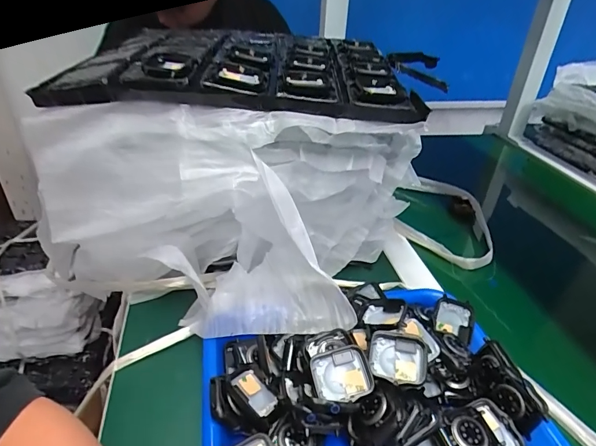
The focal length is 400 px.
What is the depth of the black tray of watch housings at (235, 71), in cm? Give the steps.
Opposite edges: (59, 74), (447, 90)
Actual size ≈ 41.8 cm
Size in the image = sqrt((447 - 59)^2 + (90 - 74)^2) = 388 px
Depth = focal length * actual size / size in the image = 400 * 41.8 / 388 = 43.1 cm
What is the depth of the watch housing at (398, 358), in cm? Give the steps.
Opposite edges: (368, 358), (427, 358)
Actual size ≈ 4.6 cm
Size in the image = 427 - 368 = 59 px
Depth = focal length * actual size / size in the image = 400 * 4.6 / 59 = 31.2 cm
